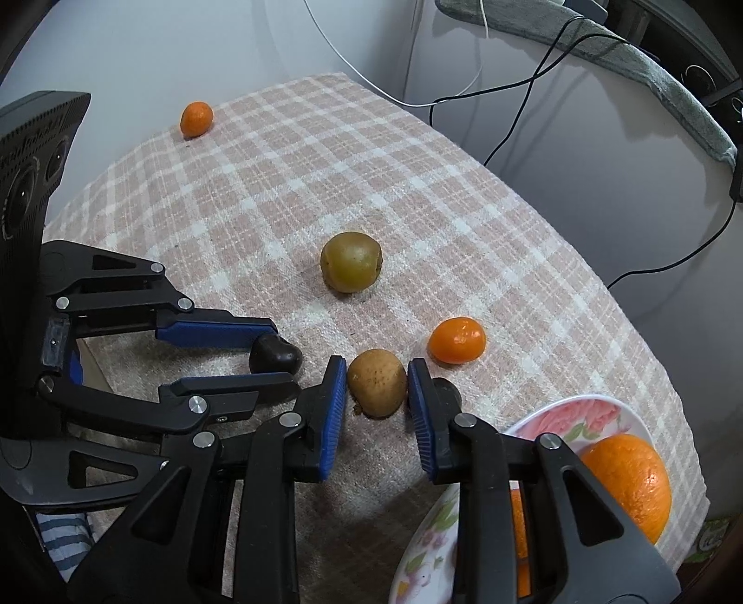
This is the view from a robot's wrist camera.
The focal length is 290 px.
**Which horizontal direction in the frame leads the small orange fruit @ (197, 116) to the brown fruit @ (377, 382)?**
Right

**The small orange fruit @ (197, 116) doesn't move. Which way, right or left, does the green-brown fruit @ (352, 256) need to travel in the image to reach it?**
Left

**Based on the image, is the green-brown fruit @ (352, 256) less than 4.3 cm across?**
Yes

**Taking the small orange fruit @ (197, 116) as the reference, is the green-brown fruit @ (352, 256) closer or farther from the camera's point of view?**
Closer

